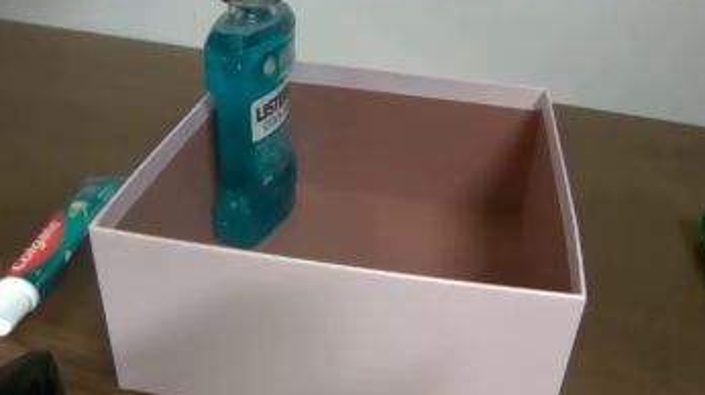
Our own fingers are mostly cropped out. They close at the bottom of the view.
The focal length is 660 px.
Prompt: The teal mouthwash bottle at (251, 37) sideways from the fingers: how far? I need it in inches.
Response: 2.7 to the left

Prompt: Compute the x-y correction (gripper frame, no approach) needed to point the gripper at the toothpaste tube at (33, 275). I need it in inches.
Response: 7.1 to the left / 5.2 down

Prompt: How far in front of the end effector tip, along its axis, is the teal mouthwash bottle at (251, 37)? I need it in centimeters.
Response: 25.4

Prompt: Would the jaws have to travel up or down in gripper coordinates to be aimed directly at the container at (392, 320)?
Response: down

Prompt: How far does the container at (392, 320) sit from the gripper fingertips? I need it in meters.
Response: 0.161

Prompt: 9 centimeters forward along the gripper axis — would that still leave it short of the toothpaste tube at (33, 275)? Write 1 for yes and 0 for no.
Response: 1

